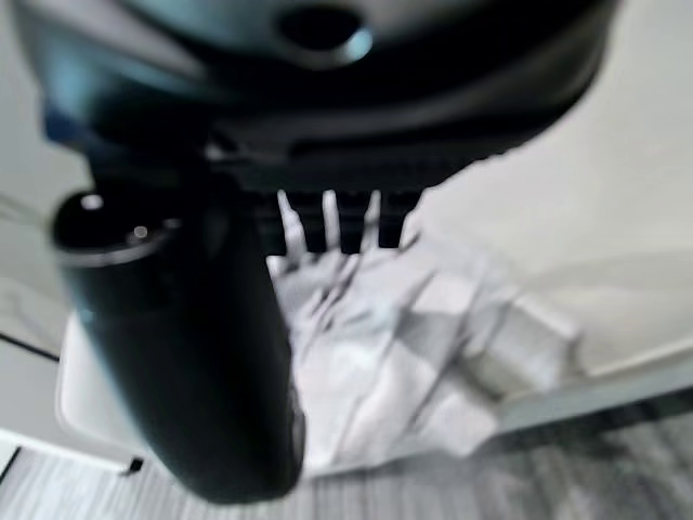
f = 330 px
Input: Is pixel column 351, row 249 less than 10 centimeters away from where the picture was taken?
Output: nope
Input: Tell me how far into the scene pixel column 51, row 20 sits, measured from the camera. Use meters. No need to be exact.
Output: Looks like 0.04 meters.
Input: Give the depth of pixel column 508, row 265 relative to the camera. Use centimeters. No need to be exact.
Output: I'd say 25 centimeters.
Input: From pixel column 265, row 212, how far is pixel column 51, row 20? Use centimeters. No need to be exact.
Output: Roughly 8 centimeters in a straight line.
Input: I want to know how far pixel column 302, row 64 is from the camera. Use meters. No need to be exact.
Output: 0.05 meters, roughly.
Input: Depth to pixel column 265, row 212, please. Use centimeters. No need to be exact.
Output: Pixel column 265, row 212 sits about 12 centimeters away.
